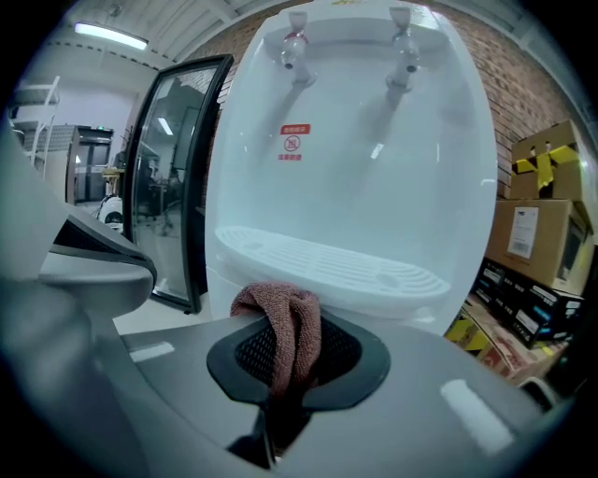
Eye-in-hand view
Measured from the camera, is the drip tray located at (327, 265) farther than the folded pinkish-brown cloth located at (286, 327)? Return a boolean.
True

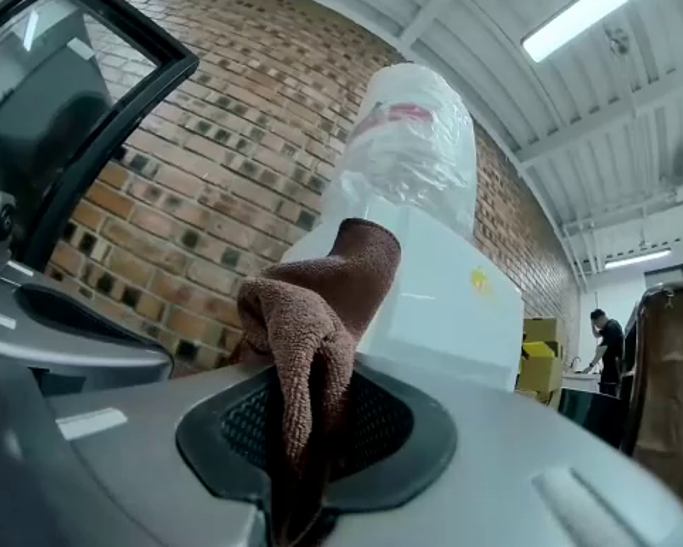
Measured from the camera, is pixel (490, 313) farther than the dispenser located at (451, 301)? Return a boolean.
True

